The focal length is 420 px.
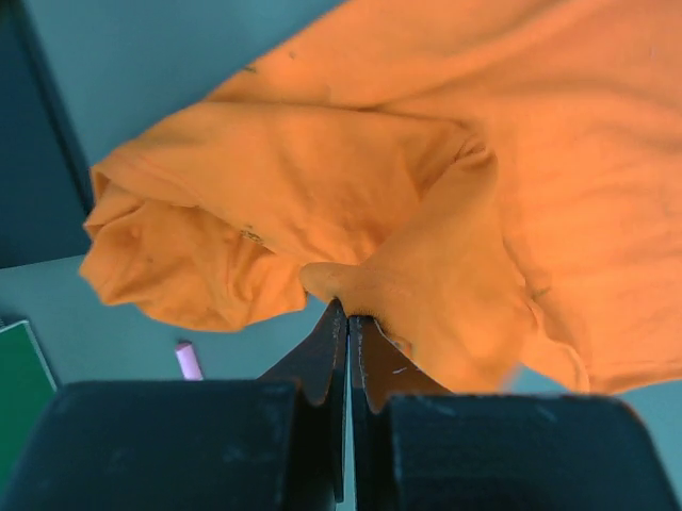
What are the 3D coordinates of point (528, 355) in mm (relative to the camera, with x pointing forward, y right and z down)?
(260, 114, 62)

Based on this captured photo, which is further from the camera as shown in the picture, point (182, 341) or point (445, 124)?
point (182, 341)

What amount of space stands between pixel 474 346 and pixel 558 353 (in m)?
0.07

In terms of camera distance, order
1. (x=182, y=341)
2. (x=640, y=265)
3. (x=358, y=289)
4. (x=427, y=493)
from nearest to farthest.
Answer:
(x=427, y=493), (x=358, y=289), (x=640, y=265), (x=182, y=341)

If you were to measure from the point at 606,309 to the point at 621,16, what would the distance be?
16.1 centimetres

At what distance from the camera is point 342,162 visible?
0.24 m

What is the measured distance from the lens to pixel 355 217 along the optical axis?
0.25m

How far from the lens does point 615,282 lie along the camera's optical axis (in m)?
0.25

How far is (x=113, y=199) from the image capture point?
0.825 feet

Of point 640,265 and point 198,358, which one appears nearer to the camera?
point 640,265

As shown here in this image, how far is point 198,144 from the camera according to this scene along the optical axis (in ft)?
0.75

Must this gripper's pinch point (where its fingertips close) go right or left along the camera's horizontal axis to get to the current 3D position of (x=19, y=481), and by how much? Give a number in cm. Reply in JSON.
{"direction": "left", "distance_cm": 2.5}

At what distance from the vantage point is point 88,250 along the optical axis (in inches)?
11.49

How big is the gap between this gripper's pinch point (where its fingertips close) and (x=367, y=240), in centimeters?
11.0

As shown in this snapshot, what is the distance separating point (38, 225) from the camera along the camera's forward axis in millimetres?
289

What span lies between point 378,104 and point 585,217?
0.14 m

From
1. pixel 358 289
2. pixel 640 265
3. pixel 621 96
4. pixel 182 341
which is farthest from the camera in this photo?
pixel 182 341

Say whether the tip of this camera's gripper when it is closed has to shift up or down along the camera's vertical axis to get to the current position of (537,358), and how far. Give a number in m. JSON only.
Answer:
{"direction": "down", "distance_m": 0.045}

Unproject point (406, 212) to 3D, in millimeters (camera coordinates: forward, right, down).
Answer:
(246, 35, -26)

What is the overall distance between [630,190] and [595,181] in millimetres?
20

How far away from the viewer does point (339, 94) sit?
0.23 m

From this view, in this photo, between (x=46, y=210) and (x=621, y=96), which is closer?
(x=621, y=96)

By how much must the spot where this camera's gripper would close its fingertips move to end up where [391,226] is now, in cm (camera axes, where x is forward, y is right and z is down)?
(10.2, 2.6, -3.7)

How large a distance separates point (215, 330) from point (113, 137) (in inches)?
5.63

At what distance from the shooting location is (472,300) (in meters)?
0.23

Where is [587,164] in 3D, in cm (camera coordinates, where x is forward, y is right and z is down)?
(22.8, 13.3, -5.1)

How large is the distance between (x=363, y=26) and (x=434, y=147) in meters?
0.07
